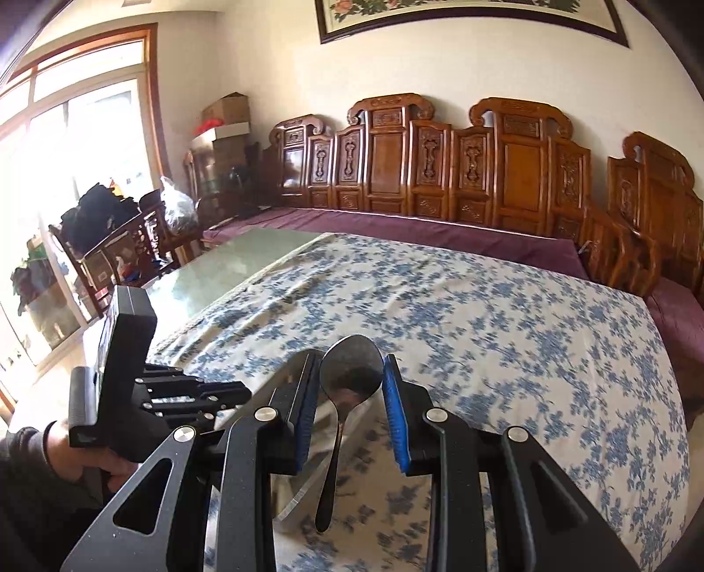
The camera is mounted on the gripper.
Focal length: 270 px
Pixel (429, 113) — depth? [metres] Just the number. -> 1.096
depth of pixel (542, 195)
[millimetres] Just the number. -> 931
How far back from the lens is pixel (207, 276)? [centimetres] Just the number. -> 71.1
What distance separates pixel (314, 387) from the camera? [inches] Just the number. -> 4.0
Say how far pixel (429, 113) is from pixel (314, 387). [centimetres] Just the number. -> 144.3
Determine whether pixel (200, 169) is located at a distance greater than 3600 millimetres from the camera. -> Nope
